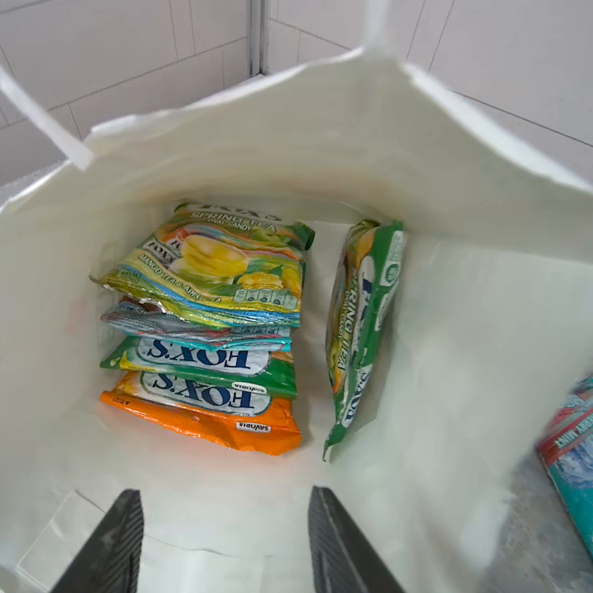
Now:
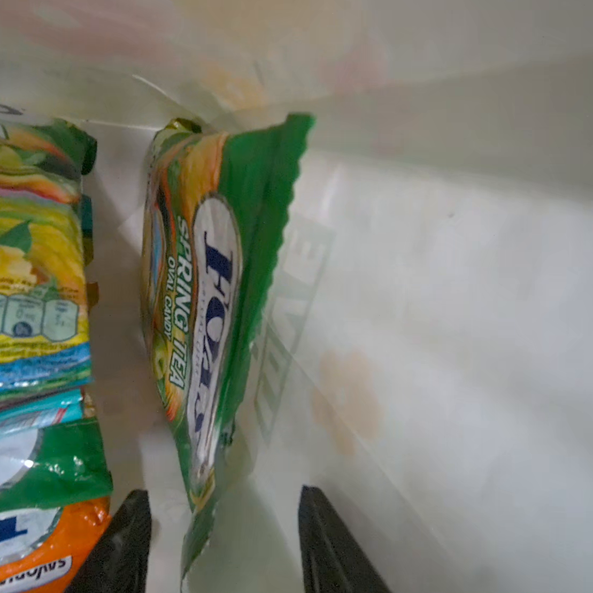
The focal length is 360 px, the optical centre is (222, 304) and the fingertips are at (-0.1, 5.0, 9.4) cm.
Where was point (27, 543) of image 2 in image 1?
[254, 411]
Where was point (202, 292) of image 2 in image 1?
[360, 305]
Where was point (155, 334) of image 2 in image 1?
[333, 338]
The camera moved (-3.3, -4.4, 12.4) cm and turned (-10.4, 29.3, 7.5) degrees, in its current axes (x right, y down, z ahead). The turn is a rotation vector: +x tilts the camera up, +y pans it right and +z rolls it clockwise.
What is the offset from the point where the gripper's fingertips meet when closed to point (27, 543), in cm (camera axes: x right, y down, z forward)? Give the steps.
Match in image 1: (254, 411)
Lens distortion: small
Corrected for the turn = (254, 411) rotated by (10.4, -29.3, -7.5) degrees = (73, 355)
Parallax in y = 355 - 543 = -188 px
Pixels from centre = 355 - 304 = 51 px
Depth = (focal length * move down - pixels from centre * move ahead) / parallax = (360 * (-4.4) - 51 * 12.4) / (-188) = (-1584 - 632.4) / (-188) = -2216.4 / (-188) = 11.8 cm
Right of the camera ≈ -6.4 cm
Down from the camera ≈ 7.3 cm
From the fingertips = (right, down, depth) - fingertips = (-6.4, 7.3, 11.8) - (-0.1, 5.0, 9.4) = (-6.3, 2.3, 2.4) cm
Between the fingers? no
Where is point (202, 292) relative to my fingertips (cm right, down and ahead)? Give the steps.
Match in image 1: (360, 305)
Lens distortion: small
Corrected for the turn = (360, 305) rotated by (10.4, -29.3, -7.5) degrees = (165, 234)
Parallax in y = 234 - 292 = -58 px
Pixels from centre = 234 - 304 = -70 px
Depth = (focal length * move down - pixels from centre * move ahead) / parallax = (360 * (-4.4) - (-70) * 12.4) / (-58) = (-1584 - (-868)) / (-58) = -716 / (-58) = 12.3 cm
Right of the camera = (x - centre x) * depth / focal length = (202 - 222) * 12.3 / 360 = -0.7 cm
Down from the camera = (y - centre y) * depth / focal length = (292 - 304) * 12.3 / 360 = -0.4 cm
From the fingertips = (right, down, depth) - fingertips = (-0.7, -0.4, 12.3) - (-0.1, 5.0, 9.4) = (-0.6, -5.4, 2.9) cm
Between the fingers? no
